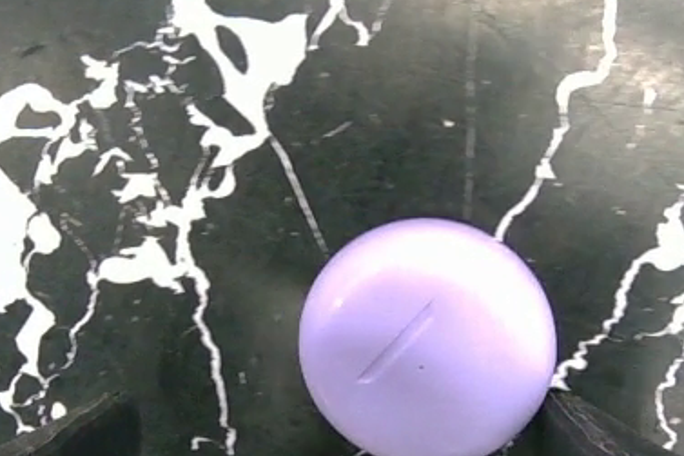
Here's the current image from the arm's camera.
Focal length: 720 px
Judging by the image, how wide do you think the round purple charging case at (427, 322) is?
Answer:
~4.8 cm
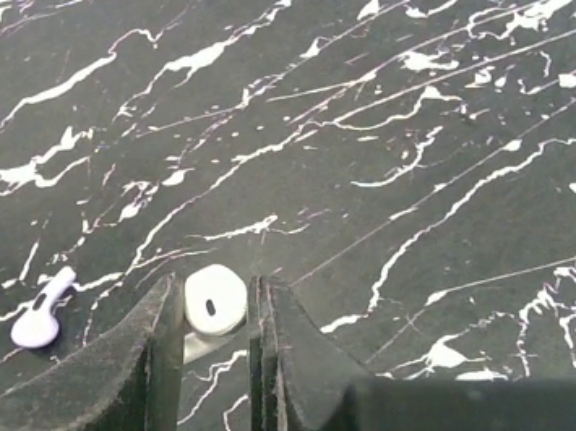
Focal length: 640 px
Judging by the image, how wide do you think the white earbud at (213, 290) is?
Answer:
~1.4 cm
